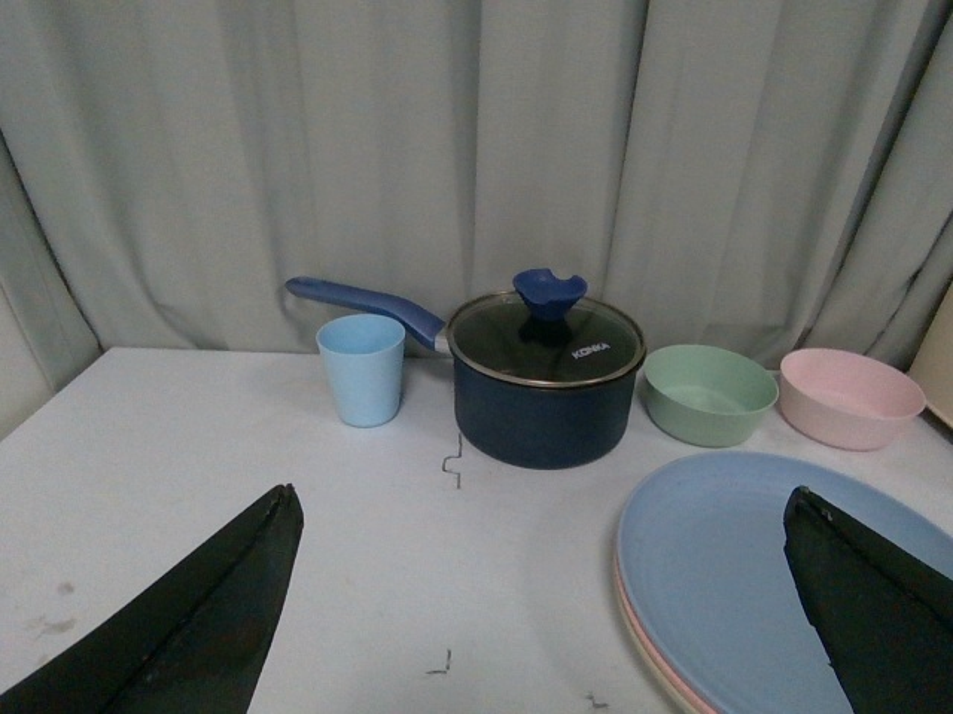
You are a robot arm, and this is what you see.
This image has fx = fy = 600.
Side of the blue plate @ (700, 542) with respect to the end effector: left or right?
right

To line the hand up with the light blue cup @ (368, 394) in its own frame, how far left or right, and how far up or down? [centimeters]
10 to the left, 21 down

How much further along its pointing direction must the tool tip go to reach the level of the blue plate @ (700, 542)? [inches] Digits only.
9

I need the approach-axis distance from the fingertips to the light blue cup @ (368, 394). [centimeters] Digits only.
36

